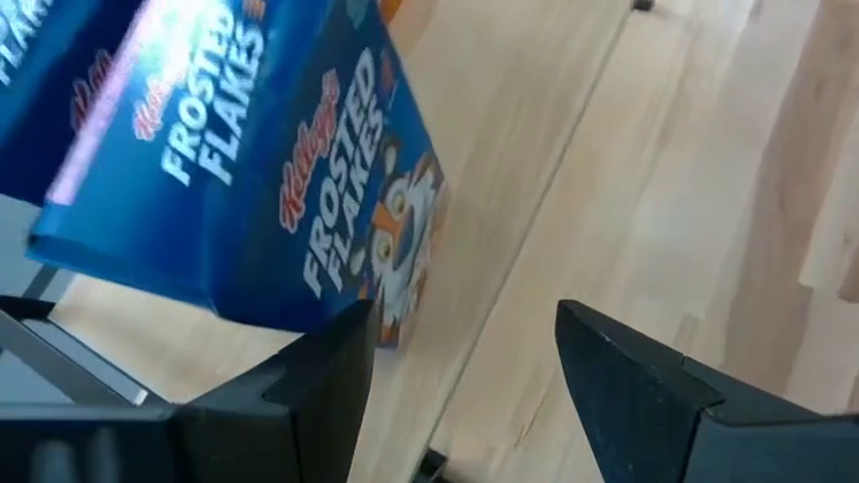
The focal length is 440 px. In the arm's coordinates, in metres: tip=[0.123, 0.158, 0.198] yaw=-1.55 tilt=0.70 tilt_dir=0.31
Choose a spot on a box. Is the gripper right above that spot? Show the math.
Box: at (246, 193)
Spot straight below the gripper: (518, 362)
Offset right in the image ~ -0.030 m
Offset up in the image ~ 0.015 m
Image right, in the arm's axes = (cos(yaw), sin(yaw)) = (cos(-1.55), sin(-1.55)) = (0.021, -1.000)
Image up, in the arm's axes = (-sin(yaw), cos(yaw)) = (1.000, 0.021)
Move = offset right * image right + offset up * image up = -0.030 * (0.021, -1.000) + 0.015 * (1.000, 0.021) = (0.014, 0.030) m
Target = tip + move = (0.123, 0.158) + (0.014, 0.030) = (0.137, 0.188) m
Distance to move = sqrt(0.014**2 + 0.030**2) = 0.033 m
Lined up (within 0.02 m)? 0.033 >= 0.02, so no
